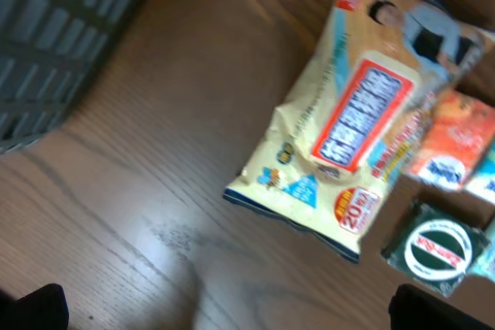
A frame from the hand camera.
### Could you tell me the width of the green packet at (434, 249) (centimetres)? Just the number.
6.4

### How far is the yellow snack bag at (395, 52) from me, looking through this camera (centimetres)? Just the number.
23.9

